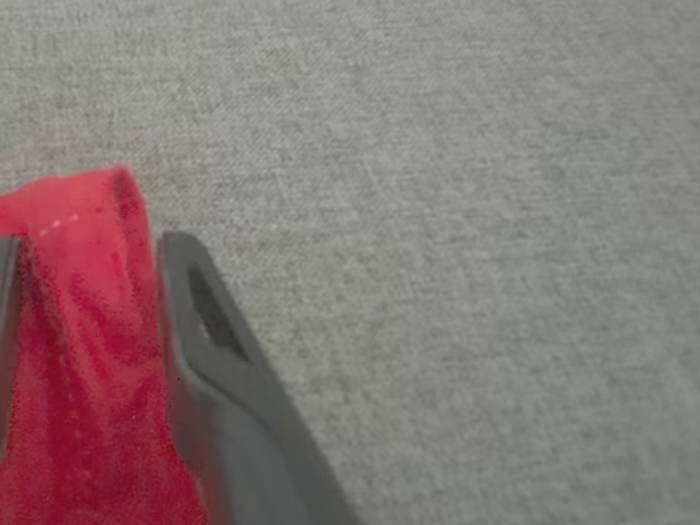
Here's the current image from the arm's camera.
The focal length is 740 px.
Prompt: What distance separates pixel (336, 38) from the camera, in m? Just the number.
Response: 0.149

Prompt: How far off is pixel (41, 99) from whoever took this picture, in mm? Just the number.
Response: 121

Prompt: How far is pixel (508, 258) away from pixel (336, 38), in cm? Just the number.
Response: 5.5

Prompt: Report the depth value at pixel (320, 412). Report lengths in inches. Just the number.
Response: 4.1

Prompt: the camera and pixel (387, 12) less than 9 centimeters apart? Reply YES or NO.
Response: NO

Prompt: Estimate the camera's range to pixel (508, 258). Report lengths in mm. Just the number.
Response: 128

